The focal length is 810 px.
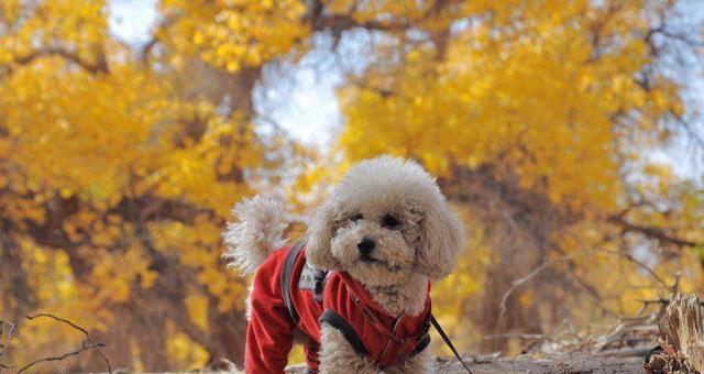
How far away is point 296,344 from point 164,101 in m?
7.93

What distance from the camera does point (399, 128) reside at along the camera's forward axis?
1073 cm

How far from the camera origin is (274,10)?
438 inches

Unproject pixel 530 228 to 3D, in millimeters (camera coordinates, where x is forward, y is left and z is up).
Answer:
(10922, -2398, -553)

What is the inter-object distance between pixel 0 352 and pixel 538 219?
869cm

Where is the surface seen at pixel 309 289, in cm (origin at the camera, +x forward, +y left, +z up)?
(311, 16, -39)

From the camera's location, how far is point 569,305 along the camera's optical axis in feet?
39.1

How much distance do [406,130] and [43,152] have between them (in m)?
4.62

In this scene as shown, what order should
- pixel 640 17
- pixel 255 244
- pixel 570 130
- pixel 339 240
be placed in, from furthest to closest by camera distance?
pixel 640 17
pixel 570 130
pixel 255 244
pixel 339 240

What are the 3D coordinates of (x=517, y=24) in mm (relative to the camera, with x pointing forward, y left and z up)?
(11758, -2390, 2343)

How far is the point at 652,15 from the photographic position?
487 inches

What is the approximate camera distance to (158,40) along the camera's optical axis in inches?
484

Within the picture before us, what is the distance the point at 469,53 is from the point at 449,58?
1.00 metres

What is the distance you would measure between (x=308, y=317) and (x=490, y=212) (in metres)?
8.17

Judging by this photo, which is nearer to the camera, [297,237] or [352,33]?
[297,237]

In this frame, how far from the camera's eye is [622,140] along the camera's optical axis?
500 inches

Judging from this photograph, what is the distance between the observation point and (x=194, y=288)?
39.4 feet

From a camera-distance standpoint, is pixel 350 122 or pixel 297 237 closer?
pixel 297 237

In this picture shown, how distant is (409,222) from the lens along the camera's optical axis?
2807 millimetres

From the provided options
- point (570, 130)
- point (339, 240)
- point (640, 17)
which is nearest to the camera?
point (339, 240)

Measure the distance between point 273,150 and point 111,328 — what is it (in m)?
3.65

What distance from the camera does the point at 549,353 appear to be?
482 cm

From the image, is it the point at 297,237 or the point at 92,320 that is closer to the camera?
the point at 297,237
